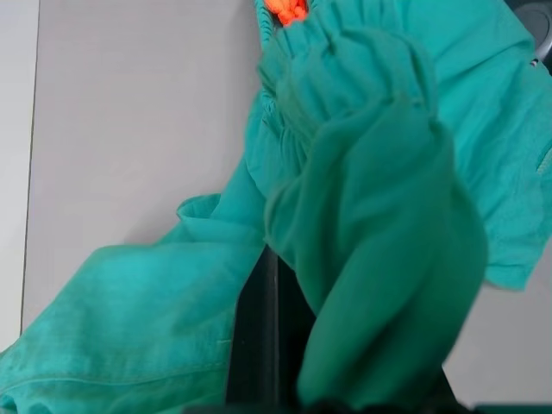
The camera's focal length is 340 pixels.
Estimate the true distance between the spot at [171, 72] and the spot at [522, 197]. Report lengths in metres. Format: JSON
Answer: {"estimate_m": 0.253}
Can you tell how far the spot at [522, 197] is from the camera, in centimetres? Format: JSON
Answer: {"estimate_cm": 16.0}
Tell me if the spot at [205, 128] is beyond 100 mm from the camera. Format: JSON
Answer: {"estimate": true}
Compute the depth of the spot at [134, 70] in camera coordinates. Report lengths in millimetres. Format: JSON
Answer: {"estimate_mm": 282}
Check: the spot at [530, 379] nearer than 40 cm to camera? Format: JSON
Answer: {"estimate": true}
